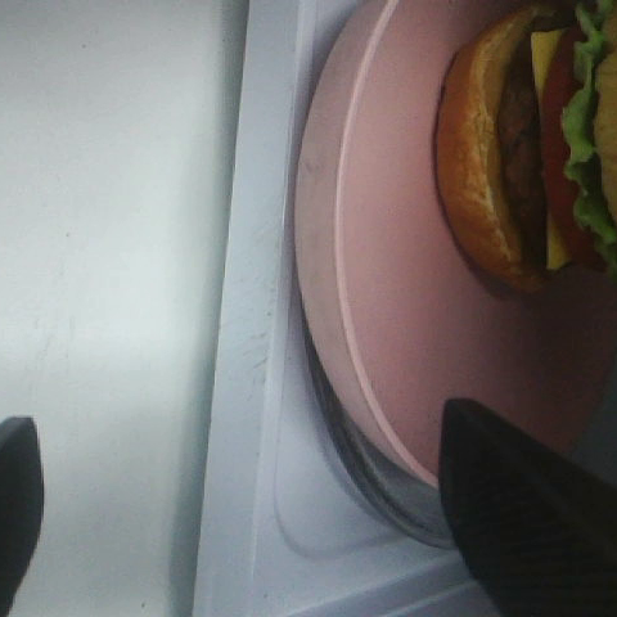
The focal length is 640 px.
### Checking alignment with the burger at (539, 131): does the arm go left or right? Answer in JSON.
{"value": "right"}

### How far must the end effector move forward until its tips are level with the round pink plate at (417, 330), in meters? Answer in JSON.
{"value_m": 0.130}

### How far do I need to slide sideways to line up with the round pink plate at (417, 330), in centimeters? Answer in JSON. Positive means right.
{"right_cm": 7.6}

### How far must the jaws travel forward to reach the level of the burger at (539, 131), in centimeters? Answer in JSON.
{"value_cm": 12.6}

